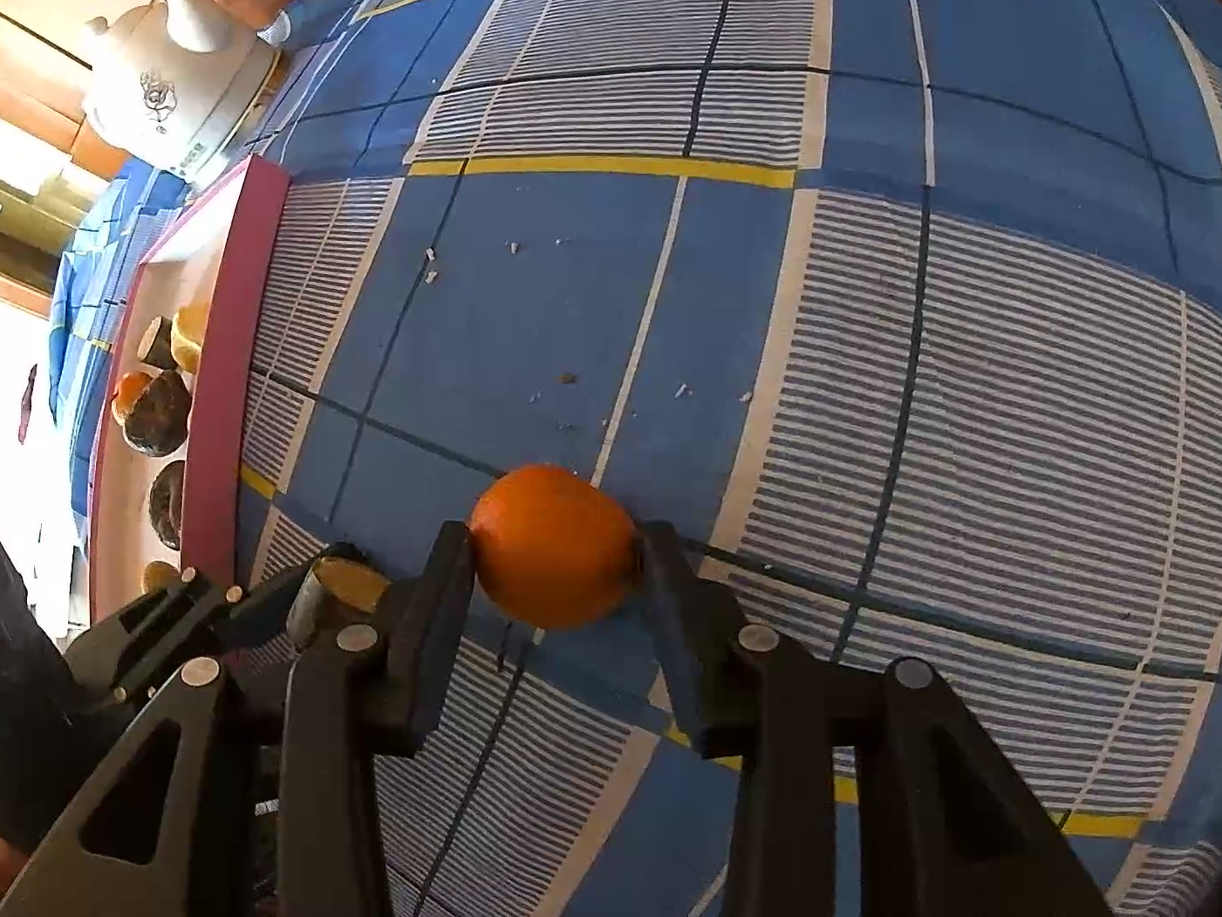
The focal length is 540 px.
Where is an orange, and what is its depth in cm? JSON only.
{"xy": [556, 544], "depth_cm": 11.4}
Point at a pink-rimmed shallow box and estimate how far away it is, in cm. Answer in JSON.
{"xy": [197, 253], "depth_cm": 32.5}
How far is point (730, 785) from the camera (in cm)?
10.5
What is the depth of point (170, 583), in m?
0.155
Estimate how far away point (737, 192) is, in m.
0.150
